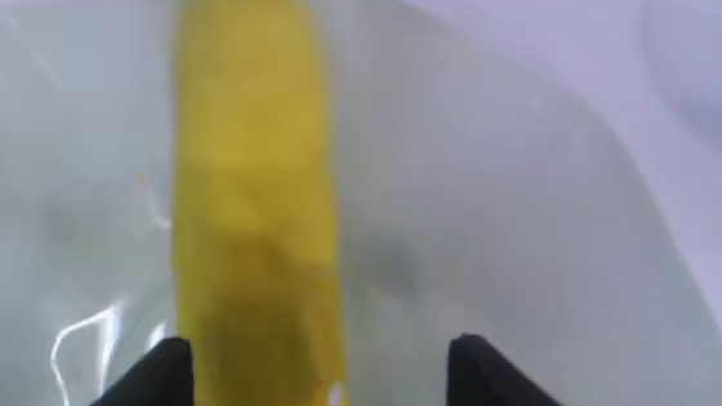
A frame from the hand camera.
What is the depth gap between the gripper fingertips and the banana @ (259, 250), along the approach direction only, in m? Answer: ~0.06 m.
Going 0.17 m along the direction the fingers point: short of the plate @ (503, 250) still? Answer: No.
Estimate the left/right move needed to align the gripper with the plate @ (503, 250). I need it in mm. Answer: Right 59 mm.
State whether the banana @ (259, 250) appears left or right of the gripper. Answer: Left.
